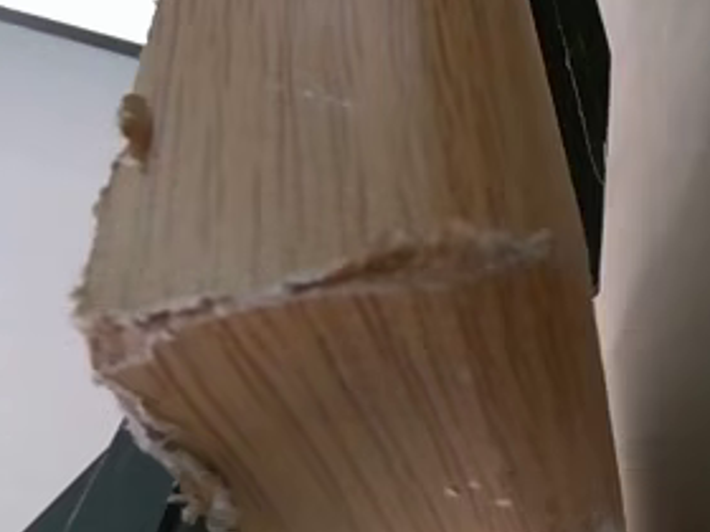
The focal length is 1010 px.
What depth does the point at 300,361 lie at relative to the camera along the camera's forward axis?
61 mm

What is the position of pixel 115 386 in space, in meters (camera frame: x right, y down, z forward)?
(-0.015, 0.008, 0.066)

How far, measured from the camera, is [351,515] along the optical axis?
7.0cm

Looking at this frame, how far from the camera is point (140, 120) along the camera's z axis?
0.073m

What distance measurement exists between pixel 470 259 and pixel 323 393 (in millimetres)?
13

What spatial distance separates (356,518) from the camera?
0.070 meters

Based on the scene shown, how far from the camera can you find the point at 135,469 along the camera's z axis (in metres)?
0.075

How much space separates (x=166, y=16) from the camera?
3.15 inches

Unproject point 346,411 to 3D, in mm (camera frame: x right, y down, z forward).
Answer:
(0, 9, 64)

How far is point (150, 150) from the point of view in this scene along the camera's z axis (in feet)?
0.234

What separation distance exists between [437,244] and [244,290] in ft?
0.037

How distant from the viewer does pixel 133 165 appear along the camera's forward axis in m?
0.071

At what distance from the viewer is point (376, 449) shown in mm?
66

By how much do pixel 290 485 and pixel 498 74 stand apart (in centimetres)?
3.1

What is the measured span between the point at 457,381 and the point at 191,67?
3.1 centimetres

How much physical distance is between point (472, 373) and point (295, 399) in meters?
0.011

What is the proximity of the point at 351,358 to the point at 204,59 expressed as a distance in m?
0.027

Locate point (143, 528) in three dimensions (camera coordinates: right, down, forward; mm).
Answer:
(-14, 18, 69)
